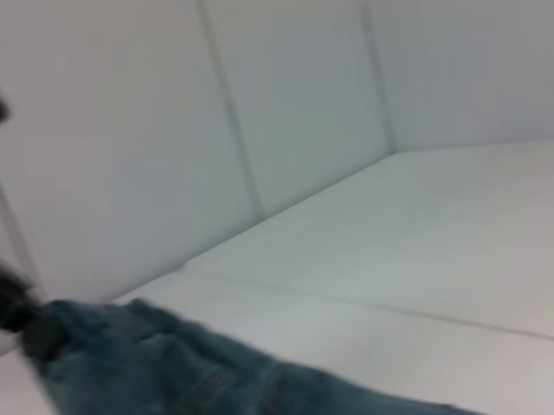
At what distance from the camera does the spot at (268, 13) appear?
884 mm.
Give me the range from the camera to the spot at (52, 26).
716 mm.
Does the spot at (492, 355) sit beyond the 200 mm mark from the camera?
Yes.
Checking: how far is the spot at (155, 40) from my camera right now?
792 mm.
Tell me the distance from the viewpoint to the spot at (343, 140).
1011 mm.
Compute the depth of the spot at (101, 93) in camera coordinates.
759 mm.
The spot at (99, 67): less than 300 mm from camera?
No.
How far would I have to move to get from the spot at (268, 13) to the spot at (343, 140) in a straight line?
272 mm.
